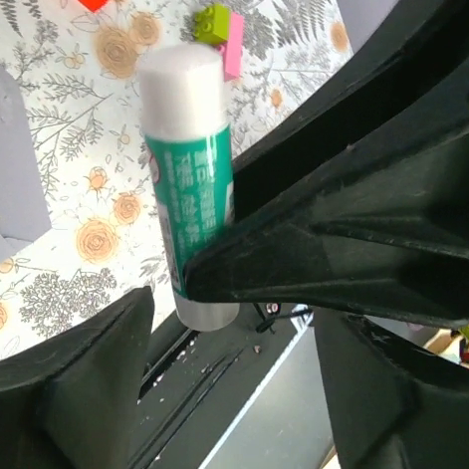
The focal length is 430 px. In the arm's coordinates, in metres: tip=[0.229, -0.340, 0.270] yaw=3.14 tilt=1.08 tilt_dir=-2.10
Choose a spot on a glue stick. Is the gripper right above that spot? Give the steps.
Glue stick: pixel (190, 169)
Going straight down, the gripper lands at: (10, 265)
Error right in the picture ≈ -0.045 m, after correcting for the viewing angle (in raw pixels, the point is right of the landing spot)
Error up in the picture ≈ 0.035 m
Picture right, in the arm's axes = (cos(yaw), sin(yaw)) = (cos(3.14), sin(3.14)) = (-1.000, 0.002)
Picture up, in the arm's axes = (-sin(yaw), cos(yaw)) = (-0.002, -1.000)
Move = error right × picture right + error up × picture up = -0.045 × (-1.000, 0.002) + 0.035 × (-0.002, -1.000) = (0.045, -0.035) m
New position = tip + move = (0.229, -0.340) + (0.045, -0.035) = (0.274, -0.375) m
Distance to move = √(0.045² + (-0.035)²) = 0.057 m
Lined up (within 0.02 m)? 0.057 ≥ 0.02, so no
